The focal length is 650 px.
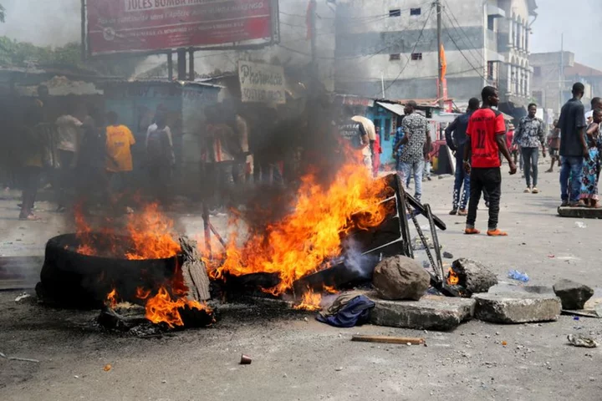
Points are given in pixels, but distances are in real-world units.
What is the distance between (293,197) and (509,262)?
2.54 meters

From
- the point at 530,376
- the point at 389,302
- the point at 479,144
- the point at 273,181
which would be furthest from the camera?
the point at 479,144

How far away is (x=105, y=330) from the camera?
188 inches

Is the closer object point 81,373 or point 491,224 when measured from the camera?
point 81,373

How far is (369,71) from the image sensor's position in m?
12.7

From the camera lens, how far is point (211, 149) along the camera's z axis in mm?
8719

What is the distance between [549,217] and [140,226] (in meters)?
7.20

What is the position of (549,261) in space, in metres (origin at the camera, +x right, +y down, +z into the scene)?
(2.76, 0.68, 7.18)

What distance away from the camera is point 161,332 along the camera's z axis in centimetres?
467

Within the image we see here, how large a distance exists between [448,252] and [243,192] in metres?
2.57

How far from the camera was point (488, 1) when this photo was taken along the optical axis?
4712cm

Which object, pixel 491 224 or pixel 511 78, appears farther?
pixel 511 78

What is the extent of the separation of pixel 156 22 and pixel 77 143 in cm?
605

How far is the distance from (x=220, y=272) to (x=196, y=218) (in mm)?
4831

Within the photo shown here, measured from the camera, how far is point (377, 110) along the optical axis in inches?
972

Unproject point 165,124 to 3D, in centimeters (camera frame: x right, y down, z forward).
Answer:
(-219, -124, 1048)

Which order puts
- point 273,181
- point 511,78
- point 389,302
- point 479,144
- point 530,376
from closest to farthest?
point 530,376, point 389,302, point 273,181, point 479,144, point 511,78

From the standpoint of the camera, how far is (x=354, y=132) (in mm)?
12844

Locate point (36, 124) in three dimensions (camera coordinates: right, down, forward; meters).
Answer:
(-3.68, -1.05, 8.99)

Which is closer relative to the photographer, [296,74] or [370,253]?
[370,253]

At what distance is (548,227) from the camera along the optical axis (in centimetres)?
970

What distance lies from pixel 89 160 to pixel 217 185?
85.4 inches

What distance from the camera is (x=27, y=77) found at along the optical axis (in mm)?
8805
